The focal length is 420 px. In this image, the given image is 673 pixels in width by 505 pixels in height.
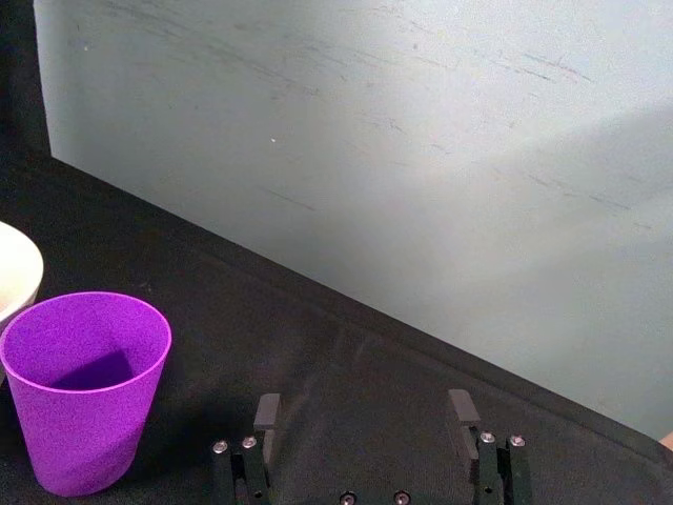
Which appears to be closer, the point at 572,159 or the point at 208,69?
the point at 572,159

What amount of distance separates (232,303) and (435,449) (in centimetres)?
19.8

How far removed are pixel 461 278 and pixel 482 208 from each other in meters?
0.123

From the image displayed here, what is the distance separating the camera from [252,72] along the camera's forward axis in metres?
0.678

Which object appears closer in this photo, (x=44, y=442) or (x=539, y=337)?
(x=44, y=442)

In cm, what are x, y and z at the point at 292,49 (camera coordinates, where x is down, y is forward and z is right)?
(-31.9, 64.6, -6.7)

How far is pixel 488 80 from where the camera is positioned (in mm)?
575

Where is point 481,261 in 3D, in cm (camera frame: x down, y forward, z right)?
(1.3, 66.8, 23.5)

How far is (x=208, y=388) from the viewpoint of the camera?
27.9 centimetres

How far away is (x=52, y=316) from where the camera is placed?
0.616 feet

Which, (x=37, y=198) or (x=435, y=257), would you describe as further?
(x=435, y=257)

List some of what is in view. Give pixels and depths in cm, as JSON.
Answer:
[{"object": "upright purple cup", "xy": [84, 394], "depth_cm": 15.2}, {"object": "bowl", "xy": [16, 274], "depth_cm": 22.8}]

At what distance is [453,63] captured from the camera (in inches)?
22.91

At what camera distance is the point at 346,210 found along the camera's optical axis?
2.336 feet

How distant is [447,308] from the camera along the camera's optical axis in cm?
71.7

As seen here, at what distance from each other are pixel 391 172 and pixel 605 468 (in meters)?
0.470

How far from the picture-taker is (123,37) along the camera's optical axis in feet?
2.393

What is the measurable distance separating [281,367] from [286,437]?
0.059m
